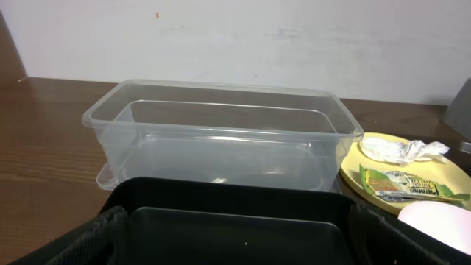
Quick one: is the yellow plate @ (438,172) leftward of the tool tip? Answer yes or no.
no

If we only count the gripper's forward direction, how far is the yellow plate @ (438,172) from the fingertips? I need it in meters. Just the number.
0.233

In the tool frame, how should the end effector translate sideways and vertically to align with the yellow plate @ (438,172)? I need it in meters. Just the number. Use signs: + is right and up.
0.314, -0.145

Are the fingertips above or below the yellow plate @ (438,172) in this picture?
below

